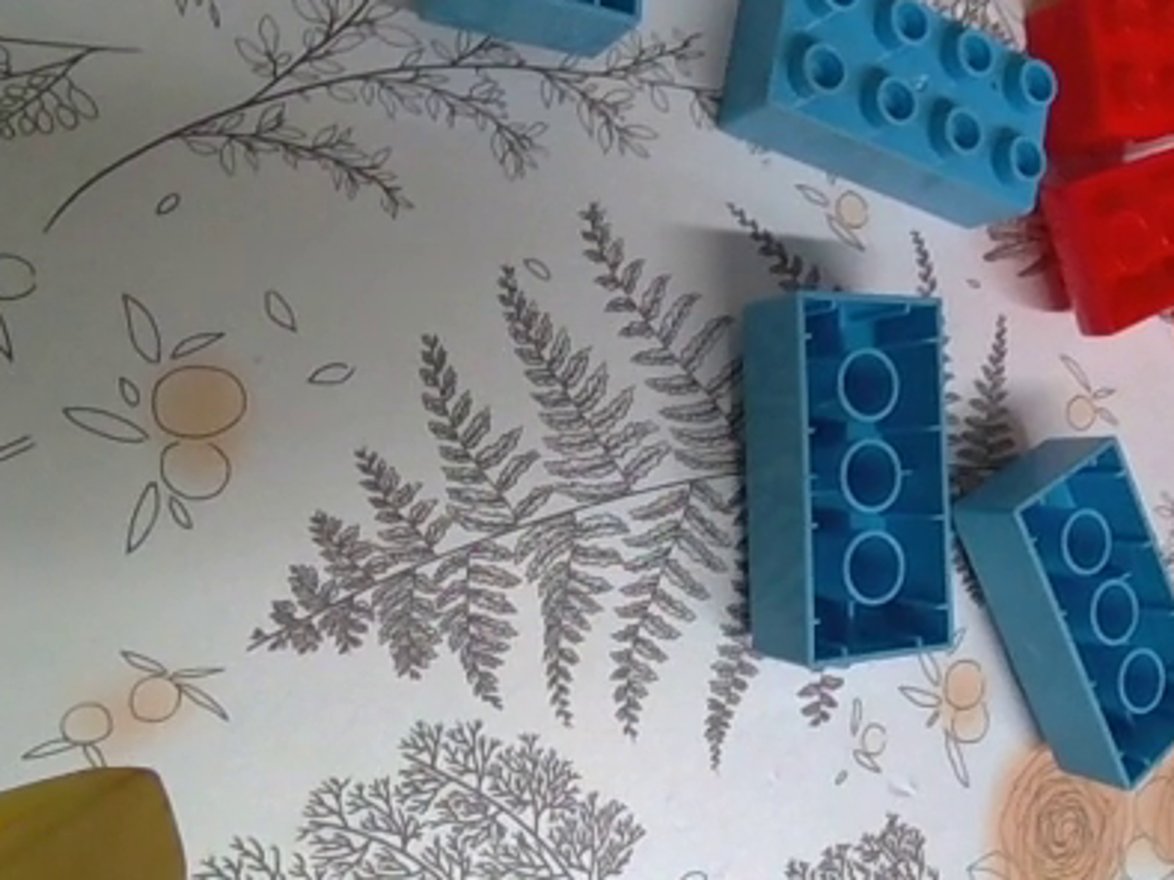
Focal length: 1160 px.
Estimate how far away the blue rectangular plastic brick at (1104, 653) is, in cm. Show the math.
Actual size ≈ 6.8 cm
Endpoints: (1024, 455), (1151, 769)
Apparent size = √((1151 - 1024)² + (769 - 455)²) = 339 px
Distance = focal length · actual size / apparent size = 1160 · 6.8 / 339 = 23.3 cm
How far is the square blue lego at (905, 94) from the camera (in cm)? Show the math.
Actual size ≈ 6.4 cm
Endpoints: (734, 26), (1041, 149)
Apparent size = √((1041 - 734)² + (149 - 26)²) = 331 px
Distance = focal length · actual size / apparent size = 1160 · 6.4 / 331 = 22.4 cm
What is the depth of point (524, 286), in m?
0.20
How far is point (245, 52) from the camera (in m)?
0.18
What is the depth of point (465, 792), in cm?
18.8
